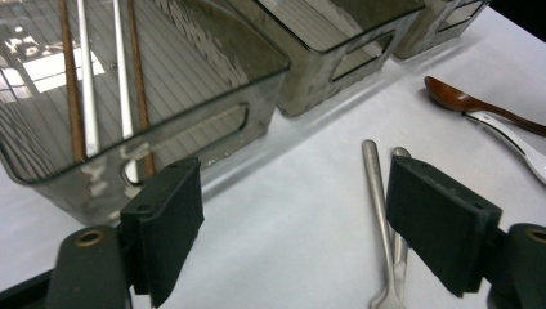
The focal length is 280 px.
Along the camera's viewing axis, the point at <379, 168> is 24 centimeters out.
Along the camera's viewing axis, the point at <448, 116> is 30 centimeters out.
Along the camera's viewing axis, the point at <305, 88> is 22 centimeters out.
Along the camera's viewing axis, the point at <352, 88> is 29 centimeters out.
Along the camera's viewing axis, the point at <389, 233> is 21 centimeters out.
Along the camera's viewing axis, the point at <341, 21> is 34 centimeters out.
The estimated depth of the point at <477, 124> from the camera is 30 centimeters.
